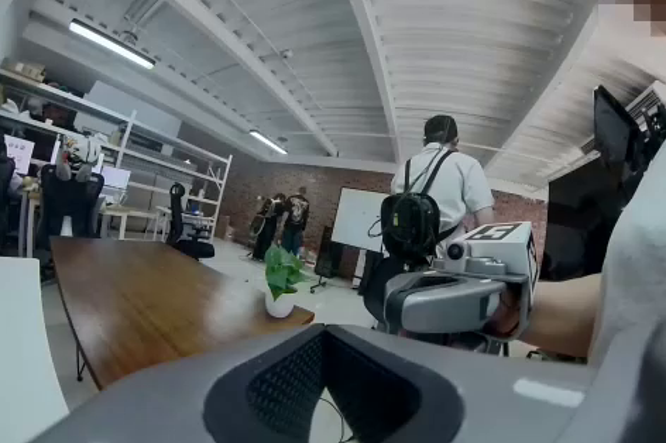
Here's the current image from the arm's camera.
Please check if the plant's width goes beyond 20 cm. Reply YES or NO.
NO.
I want to know how far the plant is from the camera. Answer in centimetres. A rough figure will do.
About 57 cm.
What depth would a depth sensor at the camera report for the small white pot in centimetres? A rough figure will do.
About 61 cm.
